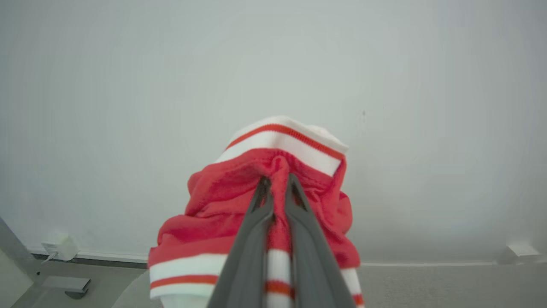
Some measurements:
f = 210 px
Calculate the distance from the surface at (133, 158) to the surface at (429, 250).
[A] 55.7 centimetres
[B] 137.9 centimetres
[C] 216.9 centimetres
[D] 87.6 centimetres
D
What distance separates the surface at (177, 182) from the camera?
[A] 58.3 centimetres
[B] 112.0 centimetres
A
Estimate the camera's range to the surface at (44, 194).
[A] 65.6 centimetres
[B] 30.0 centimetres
A
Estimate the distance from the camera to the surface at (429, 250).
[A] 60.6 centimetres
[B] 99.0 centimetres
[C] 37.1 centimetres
A
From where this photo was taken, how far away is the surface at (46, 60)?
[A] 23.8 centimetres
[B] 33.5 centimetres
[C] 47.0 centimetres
C
